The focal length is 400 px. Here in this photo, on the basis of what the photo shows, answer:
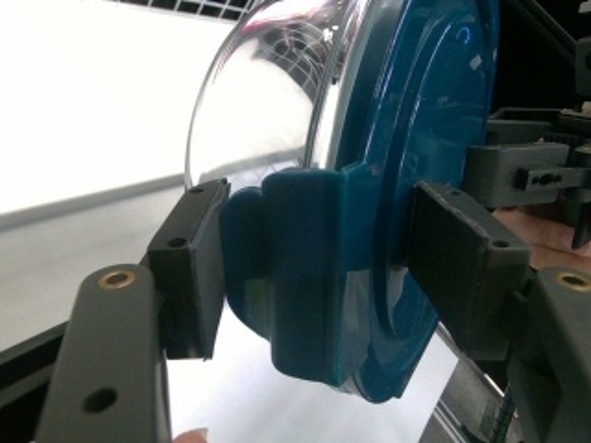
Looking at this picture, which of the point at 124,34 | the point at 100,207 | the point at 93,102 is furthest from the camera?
the point at 124,34

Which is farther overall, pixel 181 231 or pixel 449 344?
pixel 449 344

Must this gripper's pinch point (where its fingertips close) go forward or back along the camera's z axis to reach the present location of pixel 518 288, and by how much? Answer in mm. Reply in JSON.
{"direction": "back", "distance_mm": 28}

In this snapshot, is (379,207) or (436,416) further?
(436,416)

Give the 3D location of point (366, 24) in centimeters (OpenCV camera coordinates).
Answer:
(1.6, -4.4, 9.0)

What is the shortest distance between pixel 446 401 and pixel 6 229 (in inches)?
64.43

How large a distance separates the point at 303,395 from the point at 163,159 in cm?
31.5

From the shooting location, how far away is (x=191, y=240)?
79 mm

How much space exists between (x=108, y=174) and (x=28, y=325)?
178mm

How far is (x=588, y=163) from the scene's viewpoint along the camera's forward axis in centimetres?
15.9

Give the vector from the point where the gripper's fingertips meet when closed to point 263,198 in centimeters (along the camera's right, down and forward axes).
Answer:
(-1.2, -0.1, -1.5)

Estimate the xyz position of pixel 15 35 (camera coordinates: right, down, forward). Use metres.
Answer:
(-0.334, -0.221, 0.474)

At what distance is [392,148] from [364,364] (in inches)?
2.29

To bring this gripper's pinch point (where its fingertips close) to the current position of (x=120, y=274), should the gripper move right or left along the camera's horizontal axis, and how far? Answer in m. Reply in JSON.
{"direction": "left", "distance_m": 0.038}

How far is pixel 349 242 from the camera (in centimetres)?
9.0

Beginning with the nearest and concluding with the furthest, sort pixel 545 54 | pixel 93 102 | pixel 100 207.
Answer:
pixel 100 207
pixel 93 102
pixel 545 54

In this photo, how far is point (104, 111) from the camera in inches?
19.00

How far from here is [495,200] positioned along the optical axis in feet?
0.52

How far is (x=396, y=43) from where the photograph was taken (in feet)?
0.29

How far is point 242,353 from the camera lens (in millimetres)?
409

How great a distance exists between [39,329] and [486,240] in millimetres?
337

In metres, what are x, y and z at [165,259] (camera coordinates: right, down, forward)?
(-0.025, 0.007, 0.077)

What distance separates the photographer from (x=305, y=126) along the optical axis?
0.10 meters

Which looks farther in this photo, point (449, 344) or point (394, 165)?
point (449, 344)

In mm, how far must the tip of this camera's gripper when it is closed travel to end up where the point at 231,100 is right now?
46

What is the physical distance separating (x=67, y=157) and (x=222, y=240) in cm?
38.8

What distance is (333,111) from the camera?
92mm
